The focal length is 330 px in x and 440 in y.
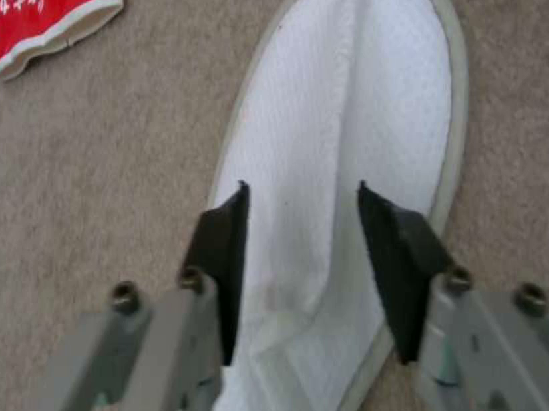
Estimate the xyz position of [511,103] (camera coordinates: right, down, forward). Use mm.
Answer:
(101, -33, 137)

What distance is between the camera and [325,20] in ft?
0.515

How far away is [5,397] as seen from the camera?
0.223m

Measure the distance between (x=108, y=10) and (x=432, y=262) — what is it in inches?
10.67

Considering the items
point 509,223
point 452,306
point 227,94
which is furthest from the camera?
point 227,94

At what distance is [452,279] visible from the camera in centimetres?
7.6

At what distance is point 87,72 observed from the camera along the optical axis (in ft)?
0.865

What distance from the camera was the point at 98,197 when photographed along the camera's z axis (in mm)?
228

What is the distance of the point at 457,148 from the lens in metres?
0.138

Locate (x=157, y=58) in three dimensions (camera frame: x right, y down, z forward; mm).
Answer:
(-83, -79, 232)

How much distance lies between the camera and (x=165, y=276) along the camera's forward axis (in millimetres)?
191

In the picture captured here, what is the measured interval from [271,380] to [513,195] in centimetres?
11.2

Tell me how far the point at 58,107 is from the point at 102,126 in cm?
6.1

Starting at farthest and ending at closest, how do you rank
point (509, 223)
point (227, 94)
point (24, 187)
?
point (24, 187) > point (227, 94) > point (509, 223)

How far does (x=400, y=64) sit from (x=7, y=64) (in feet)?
1.079

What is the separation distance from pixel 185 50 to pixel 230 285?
0.570ft

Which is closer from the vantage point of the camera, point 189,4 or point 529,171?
point 529,171

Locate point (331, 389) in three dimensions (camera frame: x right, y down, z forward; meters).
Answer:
(0.023, 0.057, 0.132)

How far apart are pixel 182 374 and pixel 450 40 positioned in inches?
5.82

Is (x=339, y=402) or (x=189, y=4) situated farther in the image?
(x=189, y=4)

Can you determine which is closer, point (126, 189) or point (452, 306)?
point (452, 306)

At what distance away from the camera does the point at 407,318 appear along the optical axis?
0.285ft

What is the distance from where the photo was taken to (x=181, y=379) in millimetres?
63
